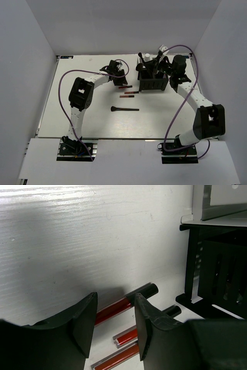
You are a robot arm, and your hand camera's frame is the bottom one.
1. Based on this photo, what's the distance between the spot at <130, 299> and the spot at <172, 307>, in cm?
8.7 cm
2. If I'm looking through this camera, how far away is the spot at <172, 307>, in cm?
22.2 cm
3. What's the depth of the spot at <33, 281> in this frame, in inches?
4.7 in
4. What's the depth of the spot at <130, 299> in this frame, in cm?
16.8 cm
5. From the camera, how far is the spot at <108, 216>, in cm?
13.1 cm
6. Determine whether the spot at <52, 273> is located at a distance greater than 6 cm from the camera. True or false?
True
